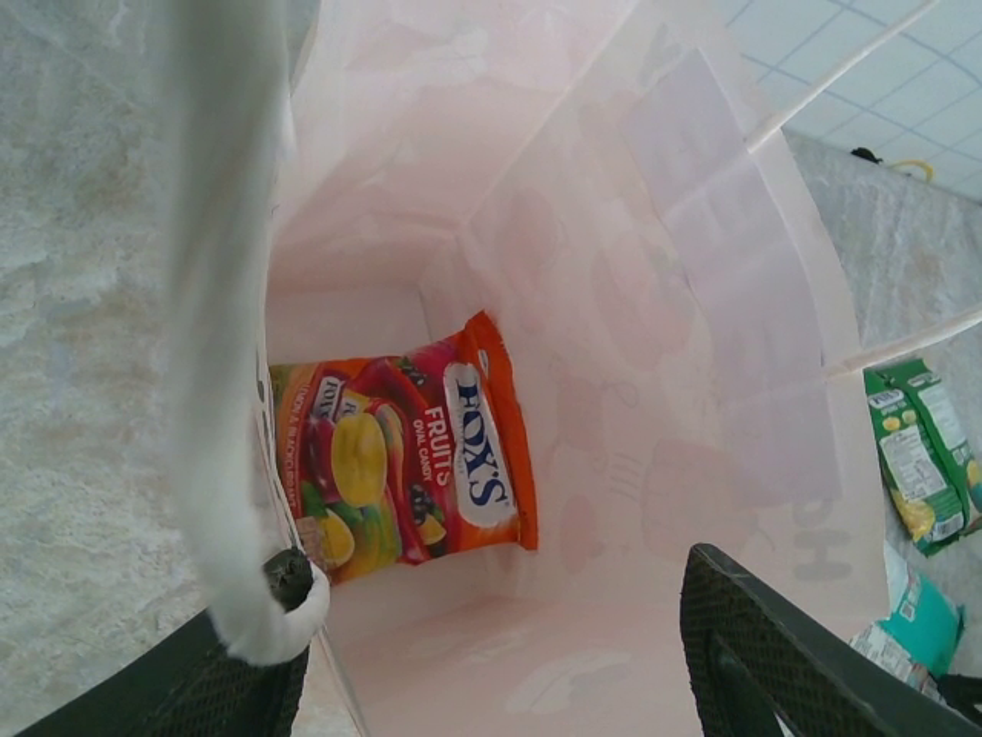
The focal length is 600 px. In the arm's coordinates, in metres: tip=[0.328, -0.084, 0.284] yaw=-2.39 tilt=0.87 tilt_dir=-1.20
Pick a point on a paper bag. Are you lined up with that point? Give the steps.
Paper bag: pixel (537, 165)
Going straight down, the gripper lands at: (295, 568)
Offset right in the image ≈ 0.070 m
Offset up in the image ≈ 0.173 m
Image right, in the arm's axes = (cos(yaw), sin(yaw)) = (cos(-2.39), sin(-2.39)) = (-0.731, -0.683)
Image up, in the arm's axes = (-sin(yaw), cos(yaw)) = (0.683, -0.731)
Move = offset right * image right + offset up * image up = 0.070 * (-0.731, -0.683) + 0.173 * (0.683, -0.731) = (0.067, -0.174) m
Goal = tip + move = (0.328, -0.084) + (0.067, -0.174) = (0.395, -0.258) m
Length of the move = sqrt(0.067^2 + (-0.174)^2) = 0.186 m
Lined up (within 0.02 m)? 0.186 >= 0.02, so no
